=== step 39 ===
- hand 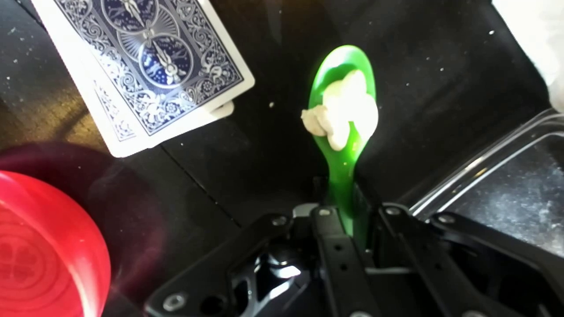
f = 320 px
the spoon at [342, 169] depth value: 0.15m.
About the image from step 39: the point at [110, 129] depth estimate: 0.16m.
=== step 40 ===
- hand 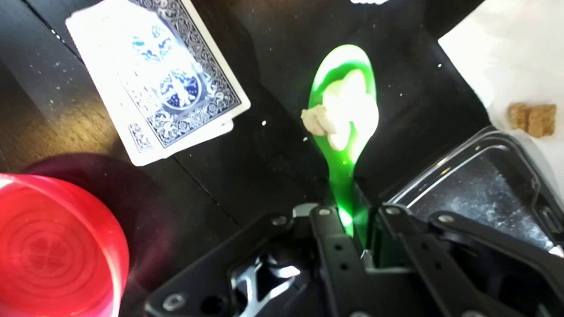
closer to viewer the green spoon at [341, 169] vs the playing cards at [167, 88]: The green spoon.
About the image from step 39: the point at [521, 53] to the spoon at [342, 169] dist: 0.11m.
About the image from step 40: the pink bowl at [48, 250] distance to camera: 0.20m.
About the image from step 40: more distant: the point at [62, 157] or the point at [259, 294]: The point at [62, 157].
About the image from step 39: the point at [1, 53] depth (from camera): 0.15m.
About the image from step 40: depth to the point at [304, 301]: 0.09m.
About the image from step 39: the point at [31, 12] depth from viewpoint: 0.15m.
